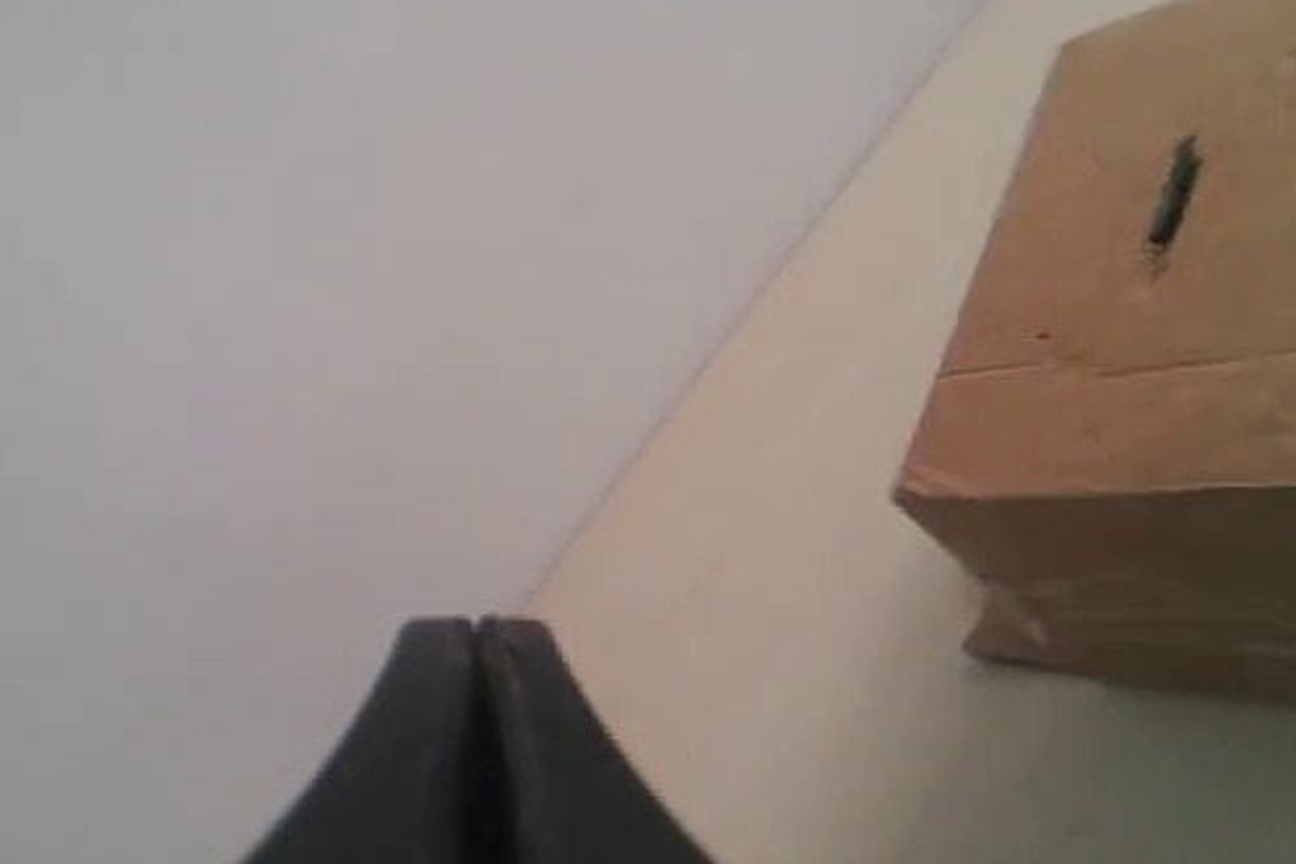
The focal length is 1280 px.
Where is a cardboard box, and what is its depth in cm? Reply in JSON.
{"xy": [1112, 451], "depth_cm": 33.5}
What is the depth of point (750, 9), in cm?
71.8
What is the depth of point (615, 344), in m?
0.749
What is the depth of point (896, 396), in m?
0.603
